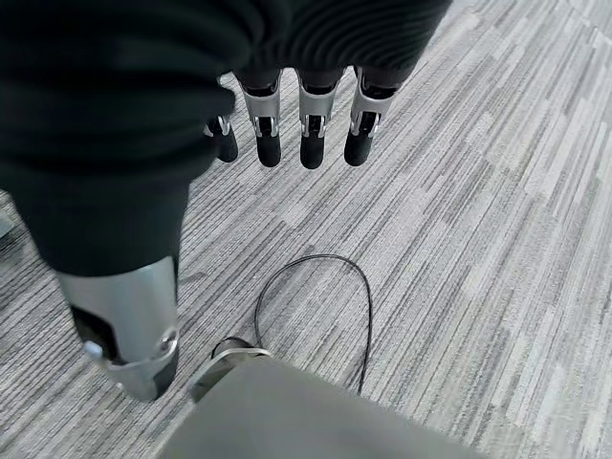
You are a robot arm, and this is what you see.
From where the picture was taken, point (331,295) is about 0.516 meters away.
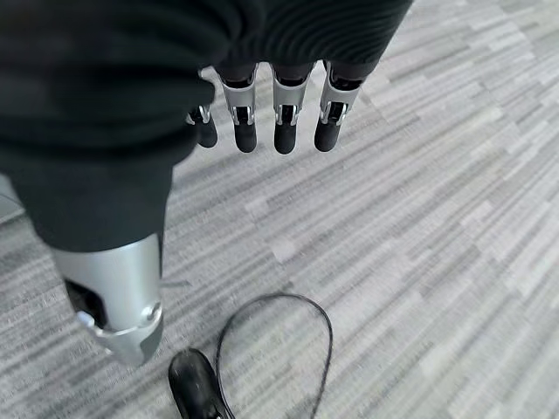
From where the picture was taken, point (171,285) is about 0.485 meters away.
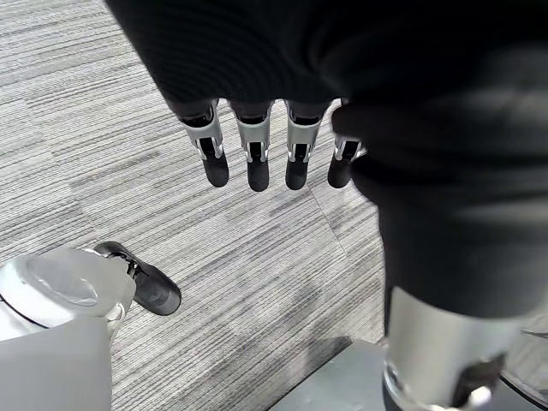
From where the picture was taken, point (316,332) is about 0.614 meters away.
